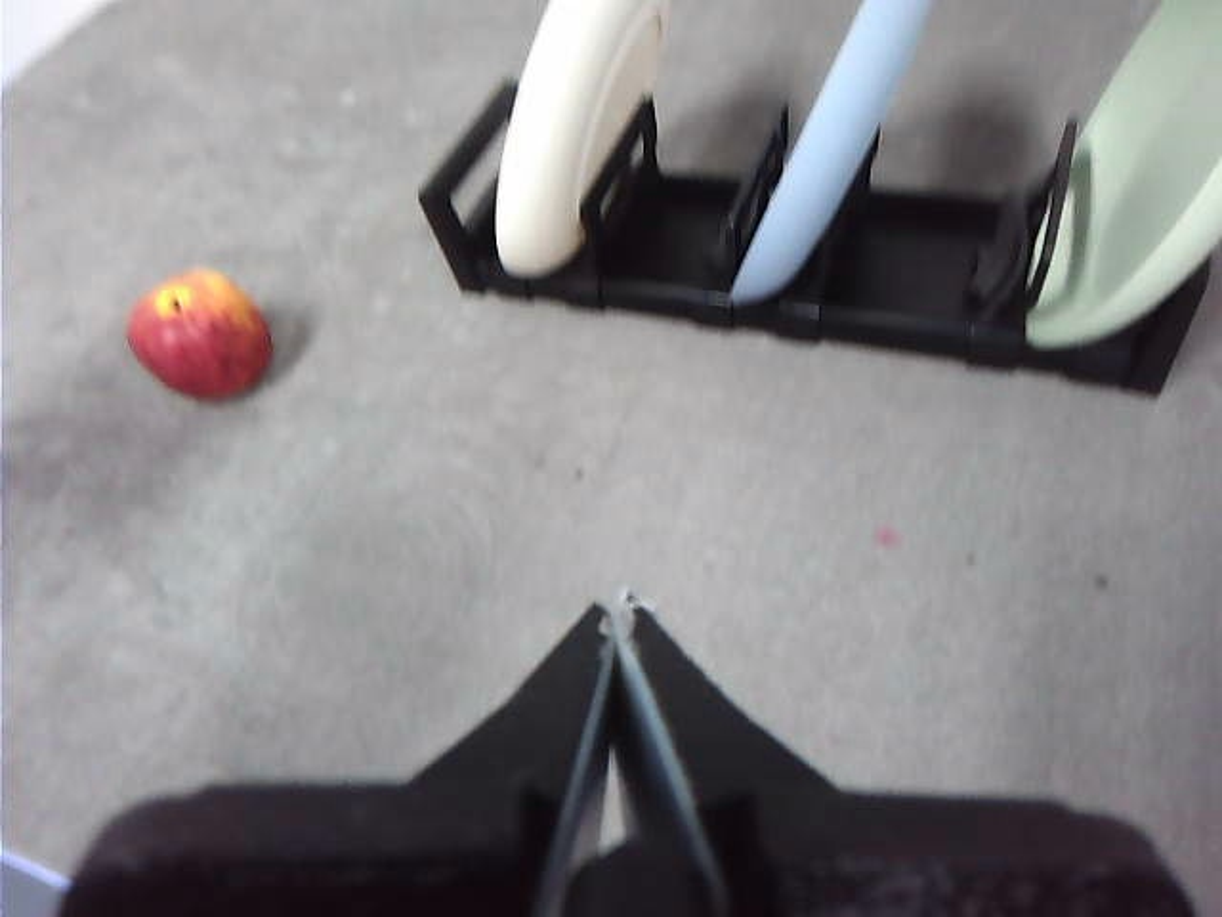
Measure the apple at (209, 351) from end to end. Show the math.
Physical span ≈ 7.5 cm
Opposite edges: (164, 283), (237, 393)
Apparent span = sqrt((237 - 164)^2 + (393 - 283)^2) = 132 px
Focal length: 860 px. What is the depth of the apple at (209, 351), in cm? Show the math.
Depth = focal length * physical span / apparent span = 860 * 7.5 / 132 = 48.9 cm
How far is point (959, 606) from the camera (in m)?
0.380
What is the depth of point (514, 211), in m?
0.434
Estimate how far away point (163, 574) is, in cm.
46.8
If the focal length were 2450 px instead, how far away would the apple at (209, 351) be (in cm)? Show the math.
Depth = focal length * physical span / apparent span = 2450 * 7.5 / 132 = 139.2 cm
